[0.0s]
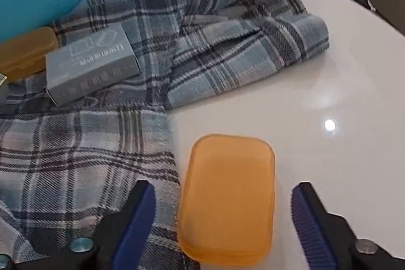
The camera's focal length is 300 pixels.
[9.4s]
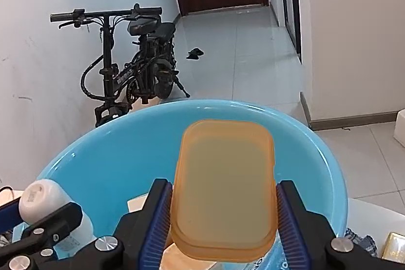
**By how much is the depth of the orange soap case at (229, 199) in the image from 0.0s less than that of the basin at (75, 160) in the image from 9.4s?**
0.193 m

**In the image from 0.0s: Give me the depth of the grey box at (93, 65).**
0.177 m

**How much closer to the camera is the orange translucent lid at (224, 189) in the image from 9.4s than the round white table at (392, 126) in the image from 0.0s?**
0.059 m

